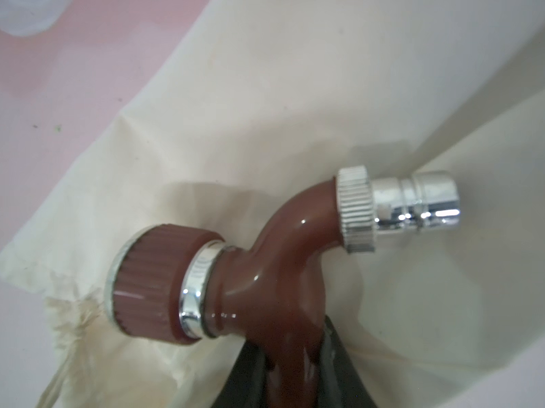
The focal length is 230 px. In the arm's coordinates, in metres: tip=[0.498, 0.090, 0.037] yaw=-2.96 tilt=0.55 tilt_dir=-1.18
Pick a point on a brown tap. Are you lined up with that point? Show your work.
Brown tap: at (276, 269)
Where the gripper would land: (290, 329)
Offset right in the image ≈ -0.002 m
Offset up in the image ≈ 0.029 m
Image right, in the arm's axes = (cos(yaw), sin(yaw)) = (cos(-2.96), sin(-2.96)) = (-0.984, -0.181)
Image up, in the arm's axes = (-sin(yaw), cos(yaw)) = (0.181, -0.984)
Move = offset right · image right + offset up · image up = -0.002 · (-0.984, -0.181) + 0.029 · (0.181, -0.984) = (0.007, -0.028) m
New position = tip + move = (0.498, 0.090) + (0.007, -0.028) = (0.505, 0.062) m
Distance to move = √(0.007² + (-0.028)²) = 0.029 m
Lined up (within 0.02 m)? 0.029 ≥ 0.02, so no
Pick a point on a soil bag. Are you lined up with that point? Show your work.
Soil bag: at (318, 88)
Where the gripper would land: (290, 329)
Offset right in the image ≈ 0.012 m
Offset up in the image ≈ 0.098 m
Image right, in the arm's axes = (cos(yaw), sin(yaw)) = (cos(-2.96), sin(-2.96)) = (-0.984, -0.181)
Image up, in the arm's axes = (-sin(yaw), cos(yaw)) = (0.181, -0.984)
Move = offset right · image right + offset up · image up = 0.012 · (-0.984, -0.181) + 0.098 · (0.181, -0.984) = (0.006, -0.099) m
New position = tip + move = (0.498, 0.090) + (0.006, -0.099) = (0.504, -0.009) m
Distance to move = √(0.006² + (-0.099)²) = 0.099 m
Lined up (within 0.02 m)? 0.099 ≥ 0.02, so no
